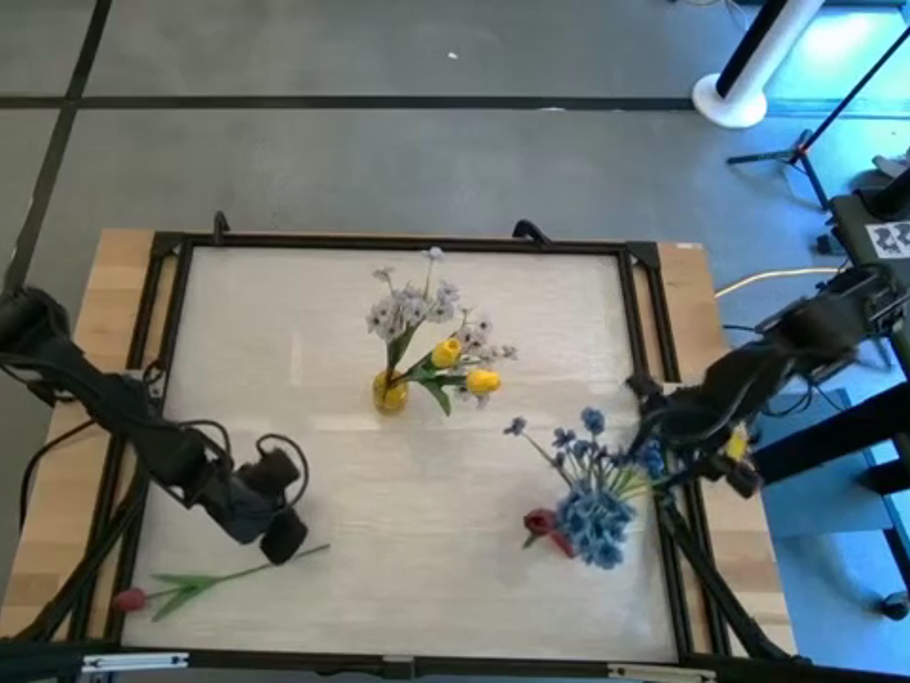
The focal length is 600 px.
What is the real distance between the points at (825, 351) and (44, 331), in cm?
86.6
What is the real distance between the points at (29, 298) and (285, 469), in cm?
38.1
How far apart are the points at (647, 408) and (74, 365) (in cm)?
66.7
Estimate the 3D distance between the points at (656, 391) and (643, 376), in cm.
2.3
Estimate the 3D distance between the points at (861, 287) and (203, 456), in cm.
80.4
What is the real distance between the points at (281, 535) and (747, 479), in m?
0.560
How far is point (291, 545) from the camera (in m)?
0.792
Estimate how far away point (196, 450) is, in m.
0.747
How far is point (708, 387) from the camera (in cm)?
67.3
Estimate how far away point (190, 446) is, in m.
0.744
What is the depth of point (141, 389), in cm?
94.3
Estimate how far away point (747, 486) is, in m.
0.647
